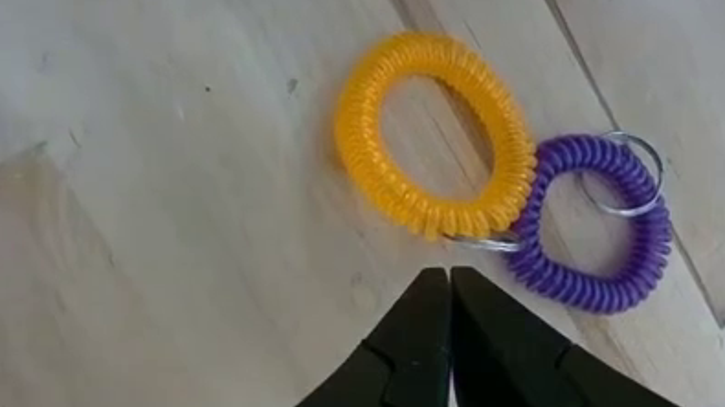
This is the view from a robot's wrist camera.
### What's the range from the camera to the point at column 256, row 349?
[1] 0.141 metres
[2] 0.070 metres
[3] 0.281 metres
[1] 0.141 metres

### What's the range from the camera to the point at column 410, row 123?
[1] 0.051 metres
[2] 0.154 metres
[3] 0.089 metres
[2] 0.154 metres

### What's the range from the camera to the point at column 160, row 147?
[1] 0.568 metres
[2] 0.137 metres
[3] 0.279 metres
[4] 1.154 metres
[2] 0.137 metres

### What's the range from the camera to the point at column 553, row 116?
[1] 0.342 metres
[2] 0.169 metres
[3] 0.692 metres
[2] 0.169 metres

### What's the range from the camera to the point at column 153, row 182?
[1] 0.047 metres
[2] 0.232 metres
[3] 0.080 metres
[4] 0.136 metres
[4] 0.136 metres

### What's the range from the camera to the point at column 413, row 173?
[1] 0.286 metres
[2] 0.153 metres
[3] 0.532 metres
[2] 0.153 metres

